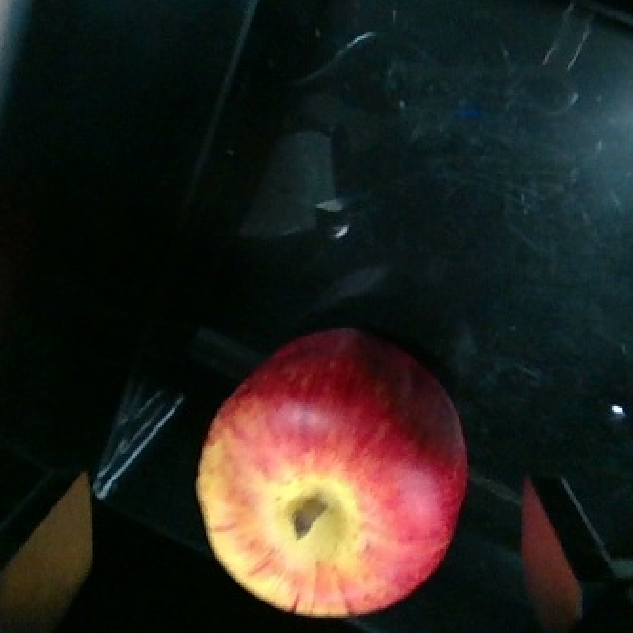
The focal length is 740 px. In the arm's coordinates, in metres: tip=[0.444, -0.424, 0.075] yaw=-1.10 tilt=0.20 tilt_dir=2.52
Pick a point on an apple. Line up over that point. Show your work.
Apple: pixel (332, 466)
Where the gripper would land: (310, 512)
Error right in the image: about 0.004 m
Error up in the image: about 0.010 m
Image right, in the arm's axes = (cos(yaw), sin(yaw)) = (cos(-1.10), sin(-1.10)) = (0.454, -0.891)
Image up, in the arm's axes = (-sin(yaw), cos(yaw)) = (0.891, 0.454)
Move = error right * image right + error up * image up = 0.004 * (0.454, -0.891) + 0.010 * (0.891, 0.454) = (0.011, 0.001) m
New position = tip + move = (0.444, -0.424) + (0.011, 0.001) = (0.455, -0.423) m
Distance to move = sqrt(0.011^2 + 0.001^2) = 0.011 m
Lined up before the move (within 0.02 m)? 0.011 < 0.02, so yes
